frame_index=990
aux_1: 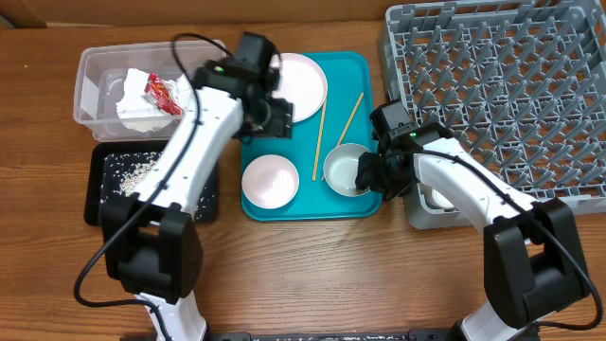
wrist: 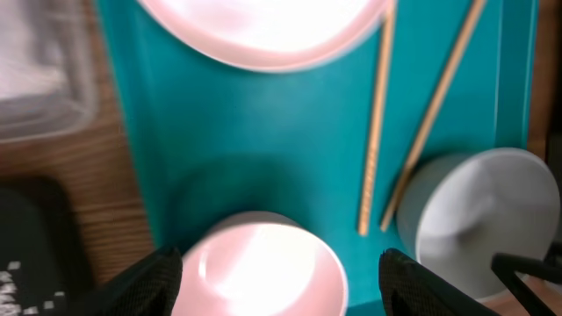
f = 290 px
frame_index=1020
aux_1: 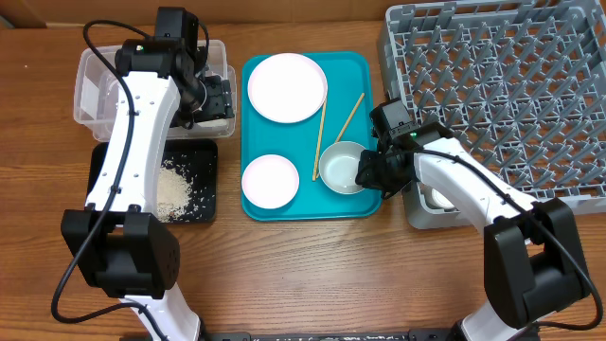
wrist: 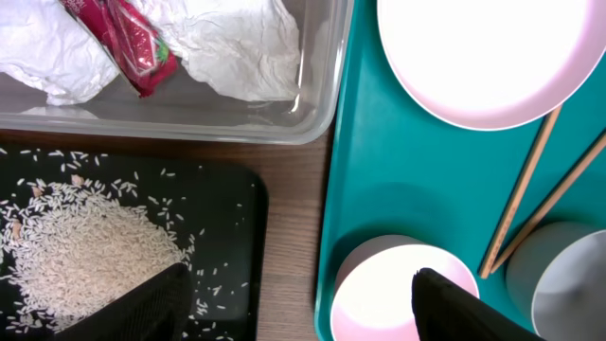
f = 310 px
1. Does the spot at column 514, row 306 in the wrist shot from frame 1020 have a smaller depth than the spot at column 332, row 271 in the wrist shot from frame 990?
Nope
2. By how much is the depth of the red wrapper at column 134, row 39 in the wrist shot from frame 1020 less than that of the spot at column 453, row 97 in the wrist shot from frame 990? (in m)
0.031 meters
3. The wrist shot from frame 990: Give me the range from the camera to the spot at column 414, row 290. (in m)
0.075 meters
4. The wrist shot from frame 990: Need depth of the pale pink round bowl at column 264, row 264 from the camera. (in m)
0.229 meters
